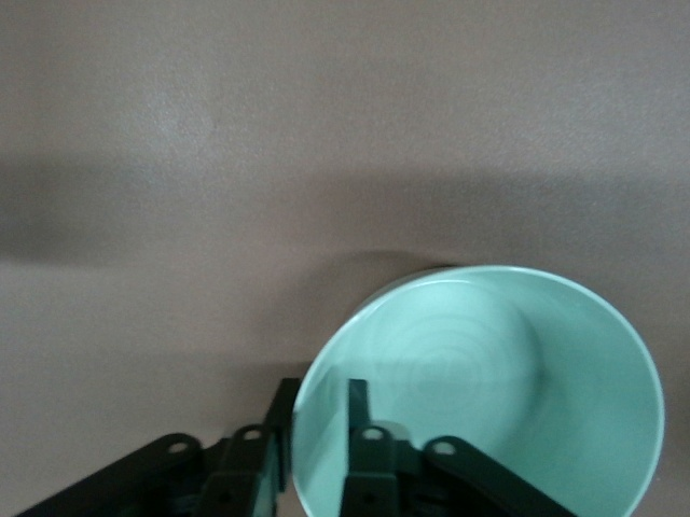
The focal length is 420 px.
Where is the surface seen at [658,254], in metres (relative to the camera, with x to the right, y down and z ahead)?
(0.125, -0.003, 0.167)

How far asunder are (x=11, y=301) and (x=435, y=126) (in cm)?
17.8

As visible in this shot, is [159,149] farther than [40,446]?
No

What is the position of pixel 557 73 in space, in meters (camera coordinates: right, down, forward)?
(0.076, -0.069, 0.150)

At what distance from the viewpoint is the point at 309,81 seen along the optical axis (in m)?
0.149

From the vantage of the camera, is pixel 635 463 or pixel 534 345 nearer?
pixel 635 463

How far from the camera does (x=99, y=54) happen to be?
14.5 centimetres

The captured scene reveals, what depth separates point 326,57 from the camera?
0.484 ft

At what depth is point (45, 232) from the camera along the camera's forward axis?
0.158 meters

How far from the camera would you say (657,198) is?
6.36 inches

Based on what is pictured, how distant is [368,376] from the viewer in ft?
0.566

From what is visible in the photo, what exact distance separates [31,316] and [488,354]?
0.185 m

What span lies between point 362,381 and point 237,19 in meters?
0.138

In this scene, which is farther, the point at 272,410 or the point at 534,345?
the point at 534,345

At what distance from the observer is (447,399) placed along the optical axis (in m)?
0.178

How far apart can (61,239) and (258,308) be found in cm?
7.9

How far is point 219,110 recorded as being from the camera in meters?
0.150

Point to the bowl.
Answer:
[485, 367]
